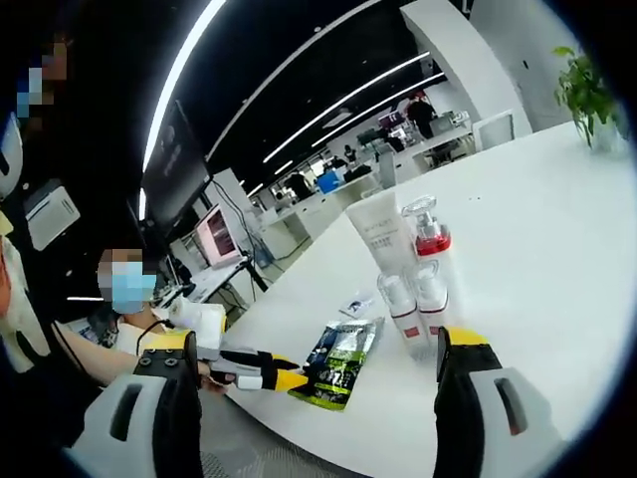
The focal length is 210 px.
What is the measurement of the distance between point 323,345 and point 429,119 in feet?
13.677

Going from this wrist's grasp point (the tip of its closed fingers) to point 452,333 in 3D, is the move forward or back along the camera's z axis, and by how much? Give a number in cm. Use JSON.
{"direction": "back", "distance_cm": 4.6}

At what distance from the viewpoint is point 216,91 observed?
2.101 m

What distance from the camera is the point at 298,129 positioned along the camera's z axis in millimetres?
4712

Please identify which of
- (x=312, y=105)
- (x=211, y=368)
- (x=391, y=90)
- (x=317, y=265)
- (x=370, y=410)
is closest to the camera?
(x=370, y=410)

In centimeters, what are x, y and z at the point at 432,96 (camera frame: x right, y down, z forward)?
(341.5, -420.2, 437.9)

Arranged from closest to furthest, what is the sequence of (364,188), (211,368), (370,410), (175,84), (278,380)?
(370,410), (211,368), (278,380), (175,84), (364,188)

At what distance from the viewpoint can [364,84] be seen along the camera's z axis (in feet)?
12.311

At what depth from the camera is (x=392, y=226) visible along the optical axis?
0.209 metres

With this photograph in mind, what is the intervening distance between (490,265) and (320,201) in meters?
2.755

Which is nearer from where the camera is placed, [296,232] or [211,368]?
[211,368]

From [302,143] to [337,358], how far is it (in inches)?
223.48

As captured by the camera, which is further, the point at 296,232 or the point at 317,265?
the point at 296,232

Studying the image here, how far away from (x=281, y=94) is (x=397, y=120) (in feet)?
9.453

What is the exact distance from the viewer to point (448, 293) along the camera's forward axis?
0.602 feet

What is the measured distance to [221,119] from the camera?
111.12 inches

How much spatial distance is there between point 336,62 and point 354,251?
3.755 metres

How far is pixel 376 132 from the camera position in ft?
15.838

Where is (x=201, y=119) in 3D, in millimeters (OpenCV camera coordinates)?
(-1736, -1842, 2481)

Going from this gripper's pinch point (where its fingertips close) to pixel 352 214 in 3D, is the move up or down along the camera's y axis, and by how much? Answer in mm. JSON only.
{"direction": "up", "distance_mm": 83}

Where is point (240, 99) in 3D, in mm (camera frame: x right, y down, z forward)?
(-1156, -2166, 2566)

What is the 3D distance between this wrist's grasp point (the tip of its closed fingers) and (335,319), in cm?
27.4

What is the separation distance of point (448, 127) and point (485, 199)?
3632mm

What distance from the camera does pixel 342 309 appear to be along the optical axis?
0.400 meters

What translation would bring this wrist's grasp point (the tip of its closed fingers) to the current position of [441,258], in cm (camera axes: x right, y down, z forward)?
(11.2, -3.7, 5.2)

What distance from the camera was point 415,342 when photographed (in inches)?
7.74

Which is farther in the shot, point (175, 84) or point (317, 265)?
point (175, 84)
